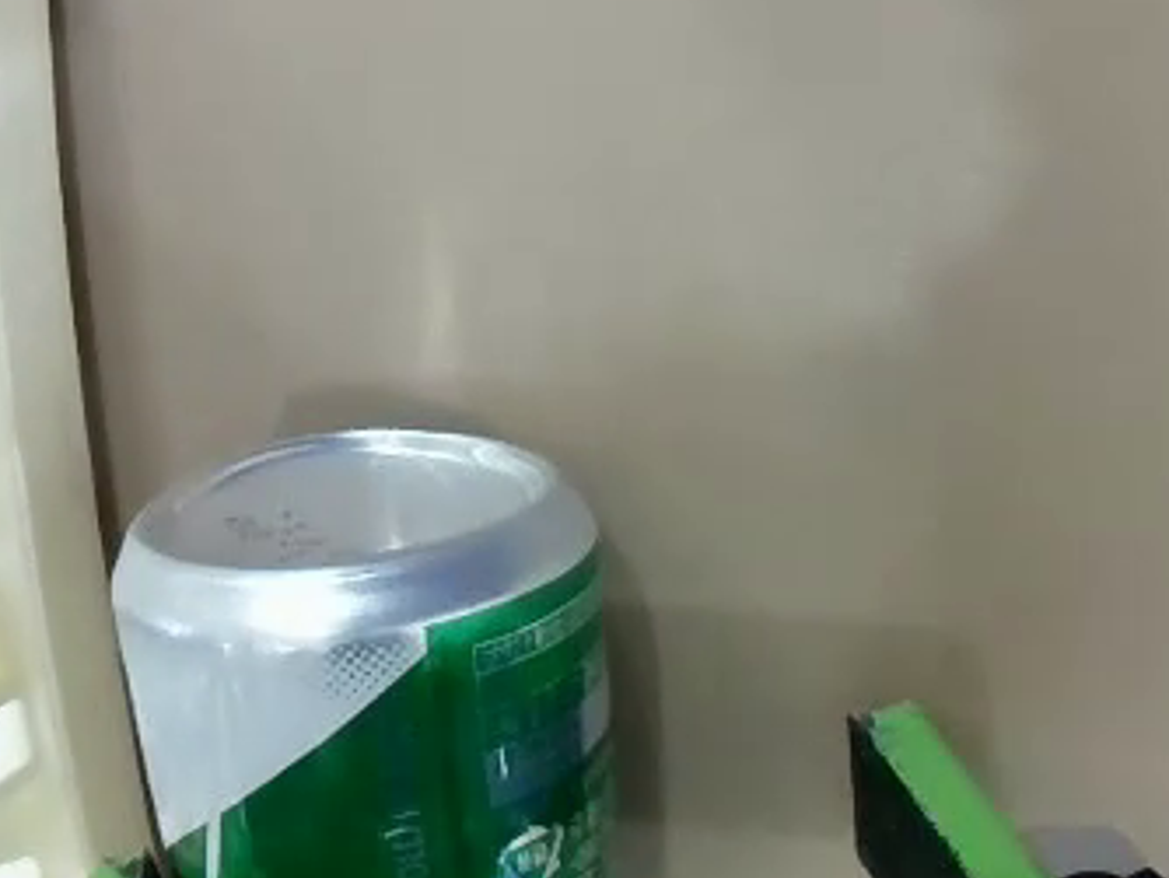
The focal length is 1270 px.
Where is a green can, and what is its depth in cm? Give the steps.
Position in the image: (404, 855)
Edge pixels: (160, 824), (612, 813)
Size in the image = sqrt((612 - 160)^2 + (824 - 813)^2) = 452 px
True size ≈ 4.3 cm
Distance = focal length * true size / size in the image = 1270 * 4.3 / 452 = 12.1 cm
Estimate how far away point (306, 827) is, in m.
0.12
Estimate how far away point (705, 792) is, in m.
0.15
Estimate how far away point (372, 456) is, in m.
0.13
